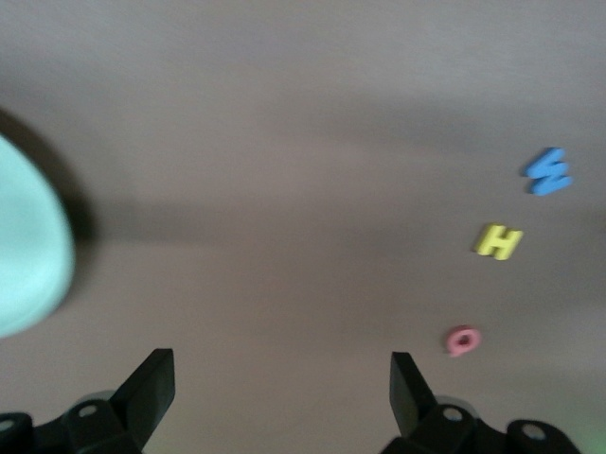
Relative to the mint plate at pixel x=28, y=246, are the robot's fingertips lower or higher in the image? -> Lower.
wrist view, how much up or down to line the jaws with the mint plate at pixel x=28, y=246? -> Up by 0.039 m.
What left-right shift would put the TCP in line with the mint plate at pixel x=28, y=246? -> Left by 0.211 m.
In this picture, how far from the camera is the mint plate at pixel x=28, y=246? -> 0.290 m.
